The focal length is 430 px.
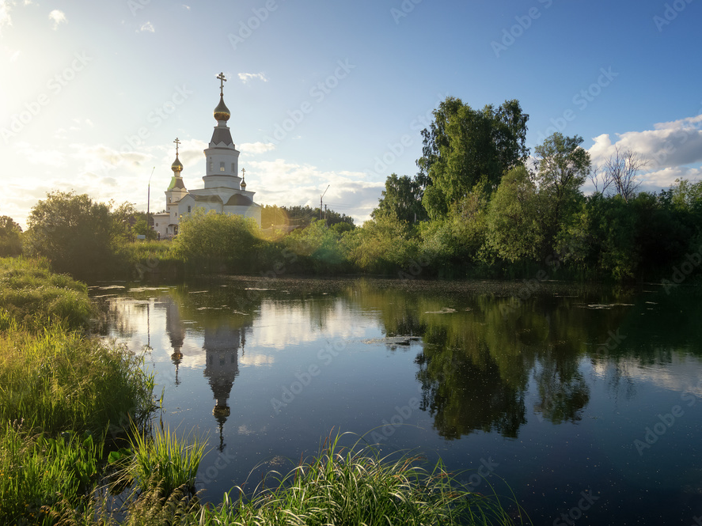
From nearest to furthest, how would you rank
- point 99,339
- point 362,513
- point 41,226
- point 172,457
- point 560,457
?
point 362,513
point 172,457
point 560,457
point 99,339
point 41,226

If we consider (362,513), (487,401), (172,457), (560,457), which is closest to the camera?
(362,513)

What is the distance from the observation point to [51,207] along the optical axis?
31.1 meters

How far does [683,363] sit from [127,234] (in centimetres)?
3701

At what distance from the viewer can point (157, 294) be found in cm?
2165

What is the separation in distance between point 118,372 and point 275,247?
31993 millimetres

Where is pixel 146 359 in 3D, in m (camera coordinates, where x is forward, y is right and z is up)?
(9.42, -4.52, -2.13)

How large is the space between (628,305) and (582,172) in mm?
15548

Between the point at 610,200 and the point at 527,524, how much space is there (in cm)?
3301

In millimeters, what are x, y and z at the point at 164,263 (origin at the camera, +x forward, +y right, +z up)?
(35480, -15505, -67)

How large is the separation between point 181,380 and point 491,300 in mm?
15040

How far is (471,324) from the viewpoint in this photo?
532 inches

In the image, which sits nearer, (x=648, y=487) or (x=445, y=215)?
(x=648, y=487)

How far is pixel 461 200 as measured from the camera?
3517cm

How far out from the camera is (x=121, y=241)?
35.1 m

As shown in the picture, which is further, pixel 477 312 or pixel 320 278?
pixel 320 278

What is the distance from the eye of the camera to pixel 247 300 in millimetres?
19276

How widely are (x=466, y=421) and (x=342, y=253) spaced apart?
100 feet

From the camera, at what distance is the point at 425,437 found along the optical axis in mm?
5609

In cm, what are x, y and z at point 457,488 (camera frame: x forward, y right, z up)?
(433, 109, -230)

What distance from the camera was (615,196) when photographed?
32574 millimetres

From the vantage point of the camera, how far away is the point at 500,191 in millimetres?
30423

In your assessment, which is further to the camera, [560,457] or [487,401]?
[487,401]
